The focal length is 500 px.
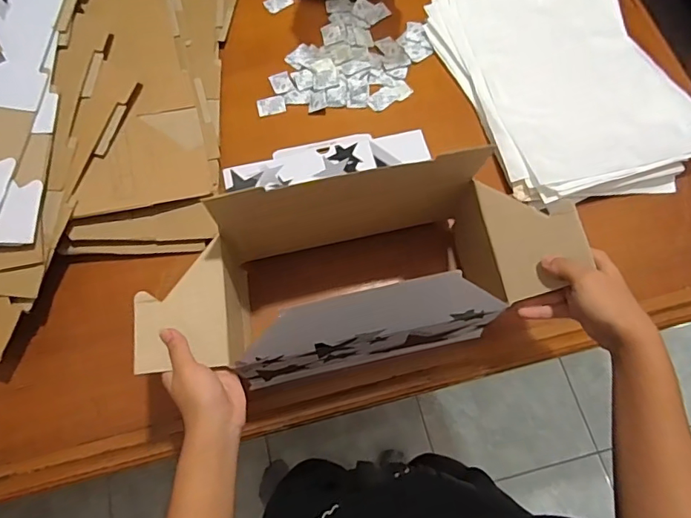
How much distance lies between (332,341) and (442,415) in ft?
3.09

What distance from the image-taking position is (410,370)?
23.21 inches

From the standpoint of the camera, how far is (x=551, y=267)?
45.8 centimetres

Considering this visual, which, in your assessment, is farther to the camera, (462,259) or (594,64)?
(594,64)

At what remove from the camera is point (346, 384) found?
0.58 m

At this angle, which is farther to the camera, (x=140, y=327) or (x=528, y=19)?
(x=528, y=19)

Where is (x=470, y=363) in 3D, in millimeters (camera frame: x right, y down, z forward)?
(150, 126, 603)

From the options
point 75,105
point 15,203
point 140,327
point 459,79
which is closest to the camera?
point 140,327

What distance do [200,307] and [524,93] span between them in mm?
534

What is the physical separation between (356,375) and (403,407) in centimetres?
78.4

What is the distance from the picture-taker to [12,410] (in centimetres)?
56.7

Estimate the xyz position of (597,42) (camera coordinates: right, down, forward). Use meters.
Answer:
(0.375, -0.323, 0.753)

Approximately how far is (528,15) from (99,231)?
0.68 m

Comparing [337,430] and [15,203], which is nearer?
[15,203]

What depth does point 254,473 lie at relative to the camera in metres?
1.24

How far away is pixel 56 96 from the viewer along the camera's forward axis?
0.62 meters

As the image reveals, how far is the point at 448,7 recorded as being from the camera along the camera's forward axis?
745 millimetres

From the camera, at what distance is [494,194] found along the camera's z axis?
0.53m

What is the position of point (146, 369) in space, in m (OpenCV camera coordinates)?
(-0.182, 0.101, 0.450)

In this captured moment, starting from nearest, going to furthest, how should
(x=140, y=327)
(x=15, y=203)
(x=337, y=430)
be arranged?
(x=140, y=327) → (x=15, y=203) → (x=337, y=430)

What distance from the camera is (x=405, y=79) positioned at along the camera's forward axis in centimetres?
73.7

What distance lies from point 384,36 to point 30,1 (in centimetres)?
49.2

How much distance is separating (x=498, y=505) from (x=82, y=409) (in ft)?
1.52
